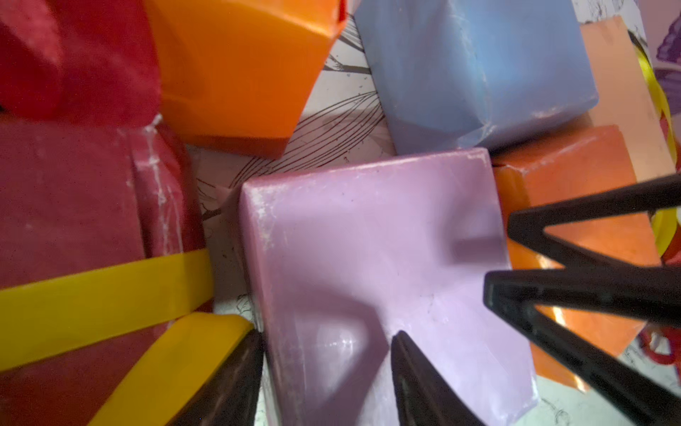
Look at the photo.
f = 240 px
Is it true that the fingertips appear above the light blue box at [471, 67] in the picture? no
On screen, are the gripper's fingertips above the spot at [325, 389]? yes
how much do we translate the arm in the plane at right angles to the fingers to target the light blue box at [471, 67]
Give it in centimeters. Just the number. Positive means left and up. -7.9, 9.4
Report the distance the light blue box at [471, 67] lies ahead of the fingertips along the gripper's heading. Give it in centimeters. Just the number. 8.9
